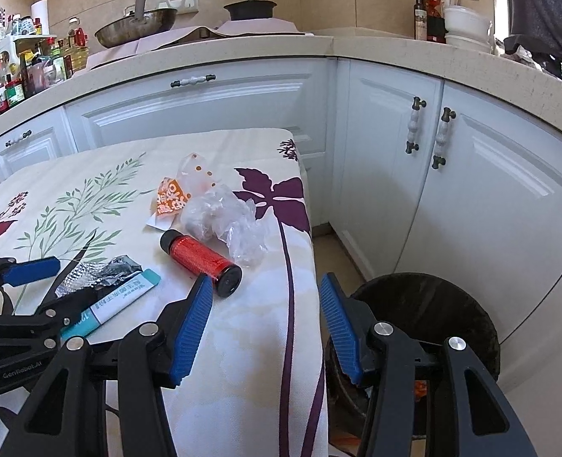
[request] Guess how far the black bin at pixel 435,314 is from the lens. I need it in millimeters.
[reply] about 383 mm
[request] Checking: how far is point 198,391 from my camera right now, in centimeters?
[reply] about 11.6 cm
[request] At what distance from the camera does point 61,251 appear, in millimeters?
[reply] about 196 mm
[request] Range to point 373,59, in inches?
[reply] about 18.8 in
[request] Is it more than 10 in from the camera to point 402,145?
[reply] yes
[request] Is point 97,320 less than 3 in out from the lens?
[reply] no
